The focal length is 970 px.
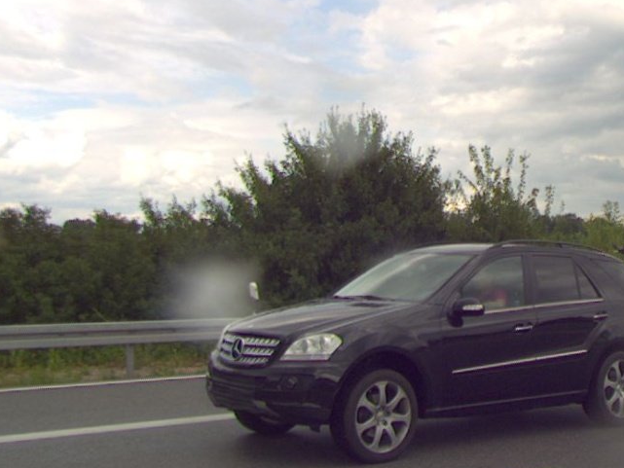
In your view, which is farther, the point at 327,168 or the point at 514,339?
the point at 327,168

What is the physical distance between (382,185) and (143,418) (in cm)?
1491

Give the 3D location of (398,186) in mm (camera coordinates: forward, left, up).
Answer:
(24376, -2228, 1171)

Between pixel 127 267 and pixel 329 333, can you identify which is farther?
pixel 127 267

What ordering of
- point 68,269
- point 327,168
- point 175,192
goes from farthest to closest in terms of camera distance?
point 175,192
point 327,168
point 68,269

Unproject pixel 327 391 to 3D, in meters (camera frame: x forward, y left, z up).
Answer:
(7.85, -0.14, -1.23)

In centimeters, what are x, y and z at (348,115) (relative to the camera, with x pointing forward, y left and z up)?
(2408, -97, 282)

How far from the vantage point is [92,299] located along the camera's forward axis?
20.6m

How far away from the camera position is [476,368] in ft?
26.3

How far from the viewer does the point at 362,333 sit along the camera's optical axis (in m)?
7.78

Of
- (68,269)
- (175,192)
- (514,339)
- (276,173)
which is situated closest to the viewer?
(514,339)

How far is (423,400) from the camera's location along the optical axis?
25.5 ft

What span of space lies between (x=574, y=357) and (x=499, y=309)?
111cm

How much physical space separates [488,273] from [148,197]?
663 inches

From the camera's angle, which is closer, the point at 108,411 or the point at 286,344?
the point at 286,344

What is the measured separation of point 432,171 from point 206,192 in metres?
5.54

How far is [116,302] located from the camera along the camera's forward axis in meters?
19.8

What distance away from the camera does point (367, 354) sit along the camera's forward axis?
7525 millimetres

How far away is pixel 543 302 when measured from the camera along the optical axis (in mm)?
8758

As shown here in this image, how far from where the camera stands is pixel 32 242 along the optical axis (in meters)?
20.6

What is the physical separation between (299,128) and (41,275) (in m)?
7.95

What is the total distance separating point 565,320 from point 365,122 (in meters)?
15.7

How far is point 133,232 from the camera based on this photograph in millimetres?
20429
